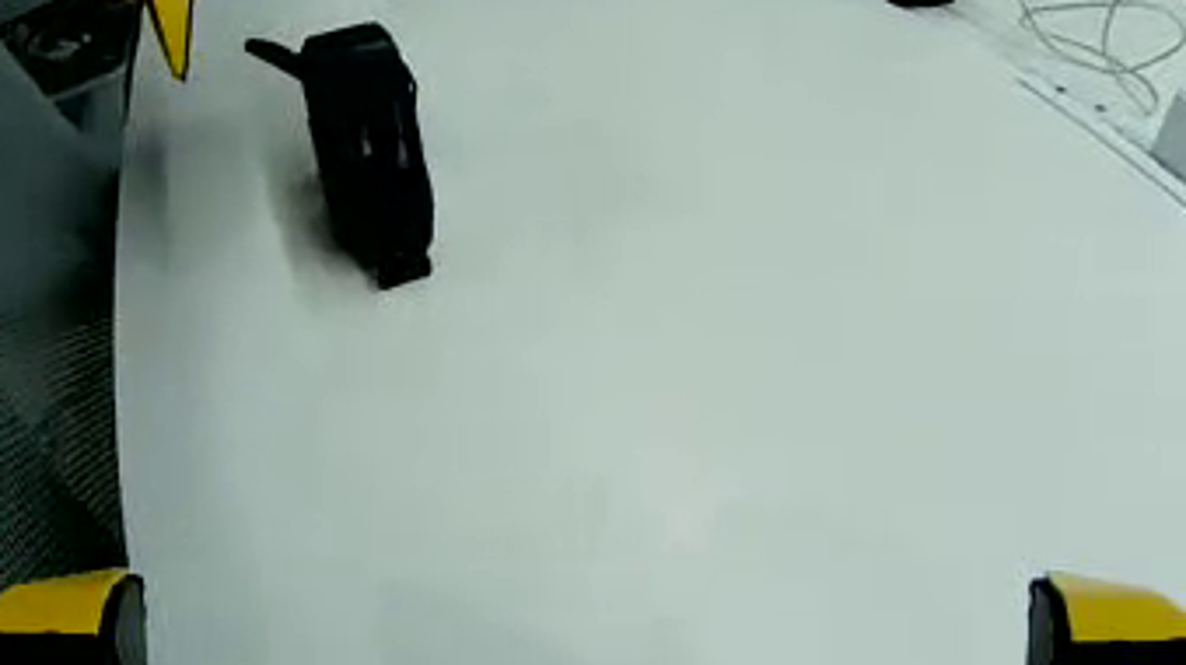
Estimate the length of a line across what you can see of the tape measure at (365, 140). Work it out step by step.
Real size ≈ 11.3 cm
Opposite edges: (317, 36), (427, 274)
Apparent size = √((427 - 317)² + (274 - 36)²) = 262 px
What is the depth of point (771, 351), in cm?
28.5
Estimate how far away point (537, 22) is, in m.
0.499
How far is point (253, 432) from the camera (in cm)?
25.3
